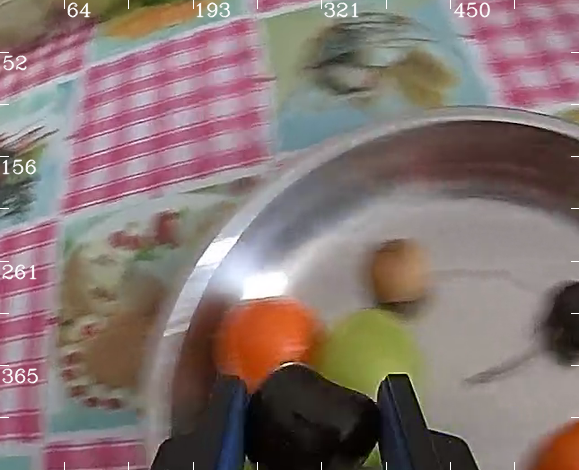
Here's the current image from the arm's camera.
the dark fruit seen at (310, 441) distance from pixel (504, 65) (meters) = 0.242
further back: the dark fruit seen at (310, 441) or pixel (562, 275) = pixel (562, 275)
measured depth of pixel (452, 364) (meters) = 0.203
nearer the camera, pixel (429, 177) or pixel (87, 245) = pixel (429, 177)
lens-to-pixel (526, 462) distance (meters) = 0.177
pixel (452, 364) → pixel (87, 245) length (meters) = 0.190
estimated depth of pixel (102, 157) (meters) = 0.306
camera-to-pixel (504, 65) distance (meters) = 0.274
